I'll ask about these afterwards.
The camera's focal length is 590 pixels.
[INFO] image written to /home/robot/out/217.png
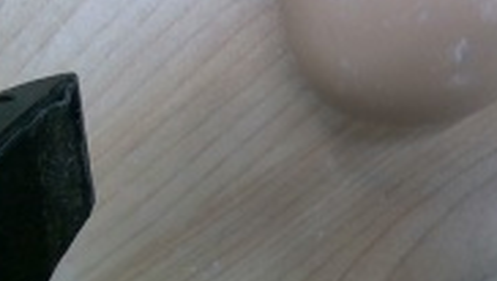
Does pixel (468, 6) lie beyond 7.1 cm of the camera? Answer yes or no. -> yes
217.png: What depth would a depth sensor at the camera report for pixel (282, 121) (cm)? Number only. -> 14.5
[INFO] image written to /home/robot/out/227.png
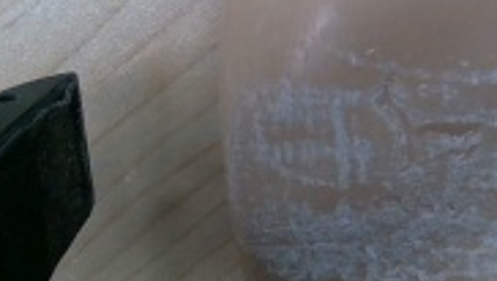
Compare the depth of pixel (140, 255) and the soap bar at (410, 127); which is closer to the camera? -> soap bar at (410, 127)
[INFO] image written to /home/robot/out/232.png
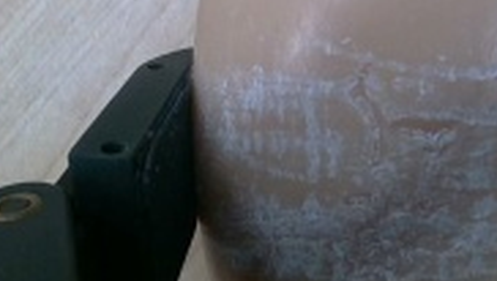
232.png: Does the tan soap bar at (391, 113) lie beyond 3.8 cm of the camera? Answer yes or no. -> yes
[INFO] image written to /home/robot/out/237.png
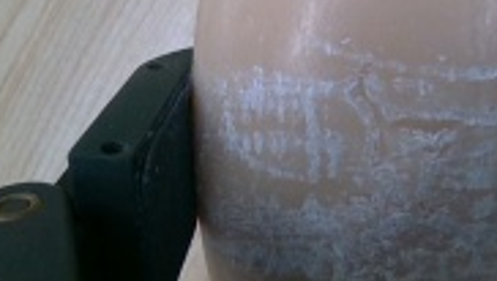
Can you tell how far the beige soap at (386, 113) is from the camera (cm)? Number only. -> 6.5
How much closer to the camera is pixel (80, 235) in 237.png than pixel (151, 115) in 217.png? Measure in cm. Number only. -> 8.2
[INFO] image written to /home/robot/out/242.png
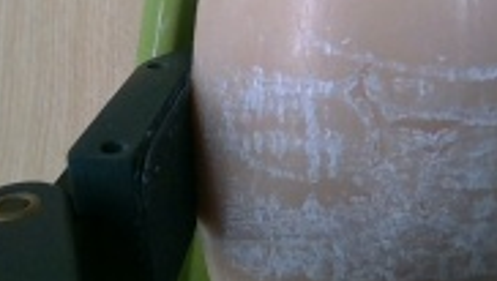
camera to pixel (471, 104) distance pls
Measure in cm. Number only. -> 6.4
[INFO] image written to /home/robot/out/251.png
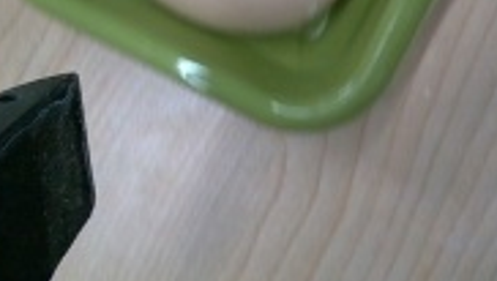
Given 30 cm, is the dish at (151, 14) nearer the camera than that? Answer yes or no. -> yes
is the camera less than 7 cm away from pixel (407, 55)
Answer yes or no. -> no
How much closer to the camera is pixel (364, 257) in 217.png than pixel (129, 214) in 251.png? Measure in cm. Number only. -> 3.0
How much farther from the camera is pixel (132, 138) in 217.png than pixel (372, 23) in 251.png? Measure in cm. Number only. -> 3.7
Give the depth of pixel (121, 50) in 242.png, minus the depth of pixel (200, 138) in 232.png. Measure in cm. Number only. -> 6.0
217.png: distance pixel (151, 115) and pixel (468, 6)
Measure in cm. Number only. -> 8.1
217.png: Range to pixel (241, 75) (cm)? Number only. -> 14.4
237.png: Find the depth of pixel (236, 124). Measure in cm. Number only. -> 7.2
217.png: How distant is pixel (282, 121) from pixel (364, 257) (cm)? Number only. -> 4.0
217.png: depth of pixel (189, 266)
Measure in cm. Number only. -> 15.7
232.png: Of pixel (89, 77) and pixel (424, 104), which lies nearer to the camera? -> pixel (424, 104)
